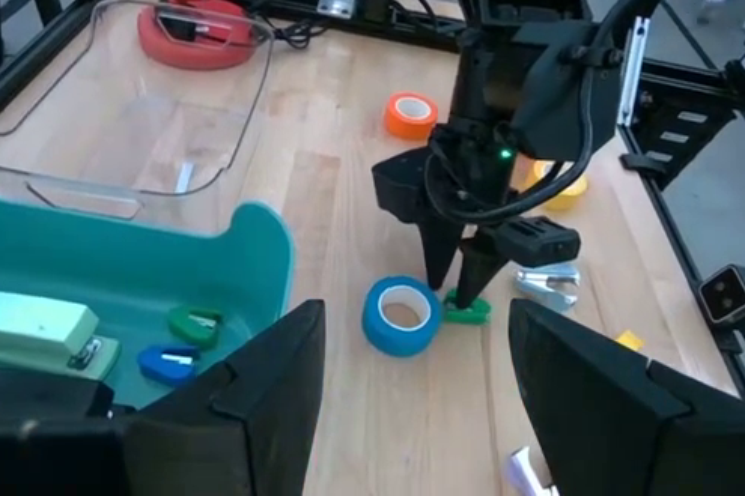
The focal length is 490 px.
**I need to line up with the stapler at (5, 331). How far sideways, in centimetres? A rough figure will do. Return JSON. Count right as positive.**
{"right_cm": -23}

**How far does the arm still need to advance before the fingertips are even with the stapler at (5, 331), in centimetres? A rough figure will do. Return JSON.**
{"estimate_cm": 16}

